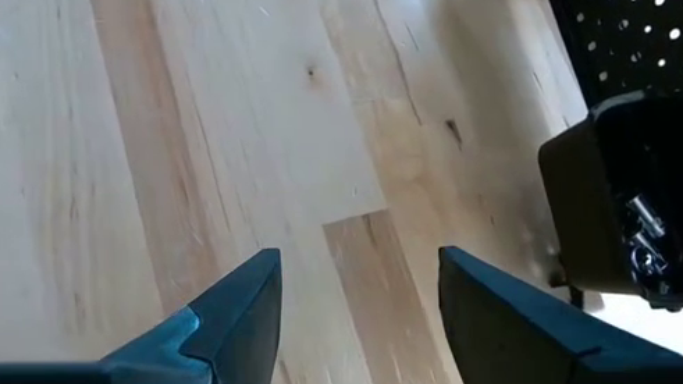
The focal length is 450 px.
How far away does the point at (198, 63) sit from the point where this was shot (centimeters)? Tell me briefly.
In camera coordinates, the point at (198, 63) has a depth of 23.7 cm.
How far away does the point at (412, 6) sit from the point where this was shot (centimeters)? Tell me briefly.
In camera coordinates, the point at (412, 6) has a depth of 32.3 cm.
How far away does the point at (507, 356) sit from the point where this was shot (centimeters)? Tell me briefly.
In camera coordinates, the point at (507, 356) has a depth of 7.4 cm.
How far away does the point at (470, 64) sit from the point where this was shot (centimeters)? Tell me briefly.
In camera coordinates, the point at (470, 64) has a depth of 33.2 cm.
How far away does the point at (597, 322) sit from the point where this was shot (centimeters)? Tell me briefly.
In camera coordinates, the point at (597, 322) has a depth of 6.9 cm.
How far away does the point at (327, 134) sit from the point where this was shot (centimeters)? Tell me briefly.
In camera coordinates, the point at (327, 134) has a depth of 26.0 cm.
